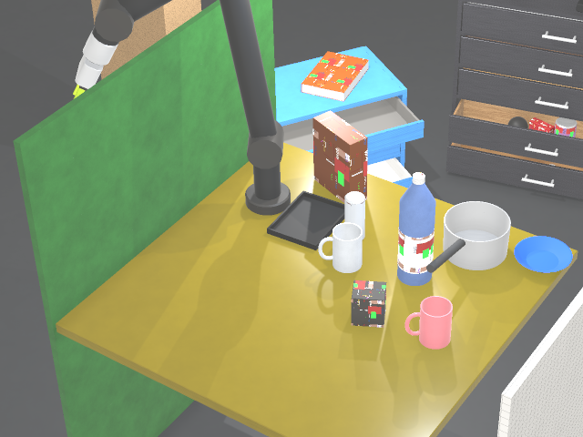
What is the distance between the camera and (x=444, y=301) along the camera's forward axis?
316.6 centimetres

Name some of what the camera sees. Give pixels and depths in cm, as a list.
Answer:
- mug [433, 322]: 312.2 cm
- pot [474, 237]: 349.8 cm

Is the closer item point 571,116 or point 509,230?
point 509,230

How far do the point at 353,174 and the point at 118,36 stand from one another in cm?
73.1

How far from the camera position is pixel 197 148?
3.550 m

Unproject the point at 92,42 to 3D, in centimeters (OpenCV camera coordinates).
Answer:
(-49.6, -43.9, 332.3)

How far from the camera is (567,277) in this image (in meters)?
4.412

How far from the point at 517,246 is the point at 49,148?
1.224 m

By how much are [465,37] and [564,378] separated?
2.124m

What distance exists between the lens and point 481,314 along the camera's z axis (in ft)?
10.715

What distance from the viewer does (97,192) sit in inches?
127.48

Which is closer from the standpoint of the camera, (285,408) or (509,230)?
(285,408)

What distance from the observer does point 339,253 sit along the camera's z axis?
3.370 meters

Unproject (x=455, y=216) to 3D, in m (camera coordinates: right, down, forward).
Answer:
(0.429, -0.006, 3.478)

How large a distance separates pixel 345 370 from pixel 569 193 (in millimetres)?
1871

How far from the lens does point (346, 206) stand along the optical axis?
3.436m

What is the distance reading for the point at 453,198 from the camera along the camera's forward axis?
4.765 m

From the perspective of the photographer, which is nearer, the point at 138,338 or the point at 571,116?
the point at 138,338
